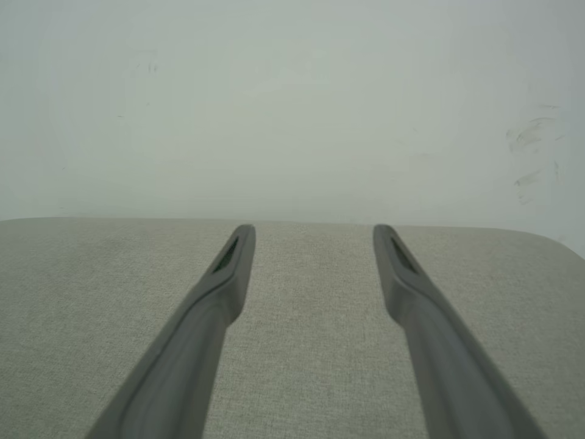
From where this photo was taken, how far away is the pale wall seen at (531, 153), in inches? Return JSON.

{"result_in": 21.4}

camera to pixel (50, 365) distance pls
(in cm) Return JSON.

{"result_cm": 27.9}

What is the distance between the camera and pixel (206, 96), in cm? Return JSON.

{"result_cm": 60.4}

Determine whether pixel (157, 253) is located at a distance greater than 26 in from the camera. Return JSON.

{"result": false}

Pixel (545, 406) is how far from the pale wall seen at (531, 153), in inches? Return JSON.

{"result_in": 20.0}

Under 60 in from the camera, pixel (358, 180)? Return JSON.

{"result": true}

